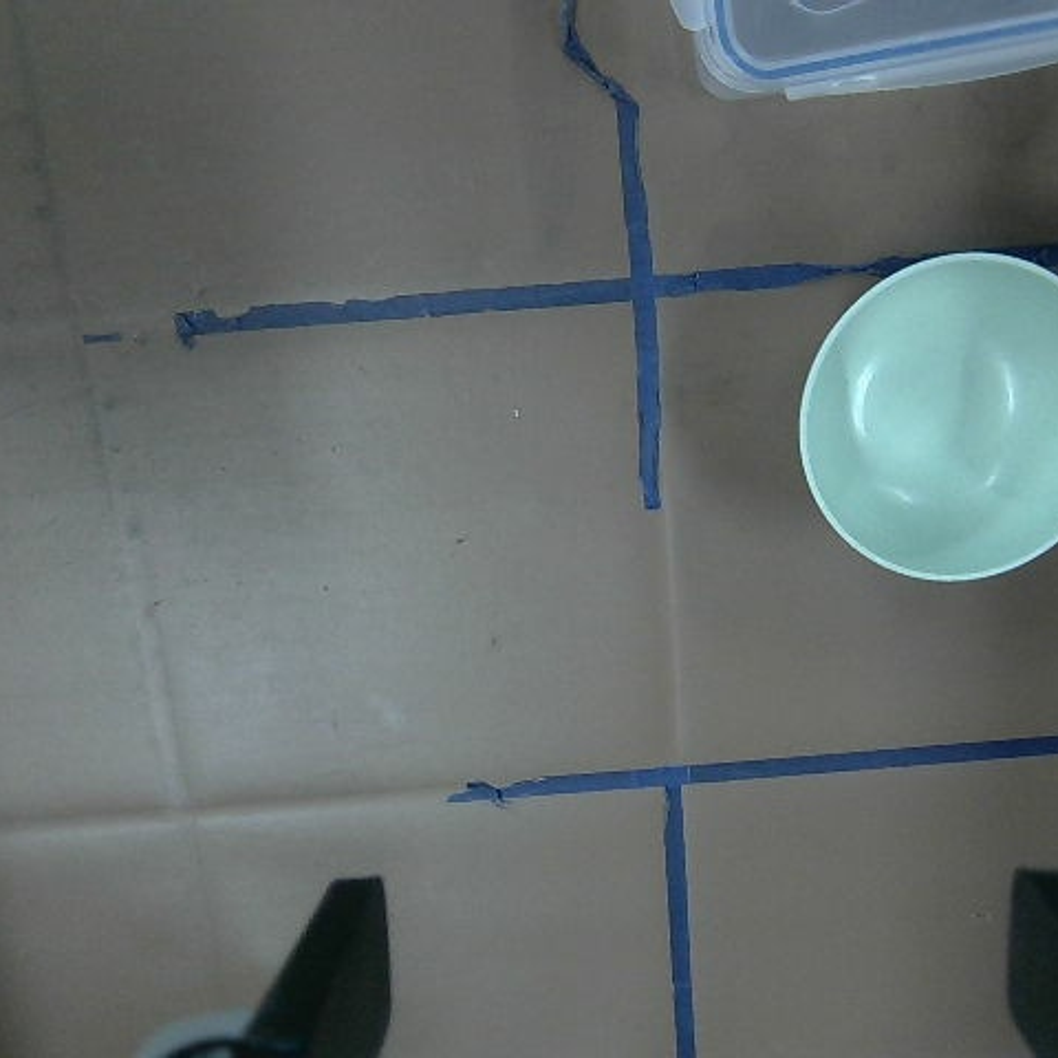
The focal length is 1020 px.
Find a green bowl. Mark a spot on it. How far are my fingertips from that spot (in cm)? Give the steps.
Where the fingertips would meet: pixel (695, 905), depth: about 16.0 cm
Green bowl: pixel (962, 395), depth: about 46.2 cm
Forward = object depth - fingertip depth = 46.2 - 16.0 = 30.2 cm
Right of the fingertips: about 14.1 cm
Down from the fingertips: about -11.7 cm
Total distance = sqrt(forward^2 + right^2 + down^2) = sqrt(30.2^2 + 14.1^2 + (-11.7)^2) = 35.3 cm
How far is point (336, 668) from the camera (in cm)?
49.2
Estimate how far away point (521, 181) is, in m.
0.44
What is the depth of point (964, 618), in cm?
49.4
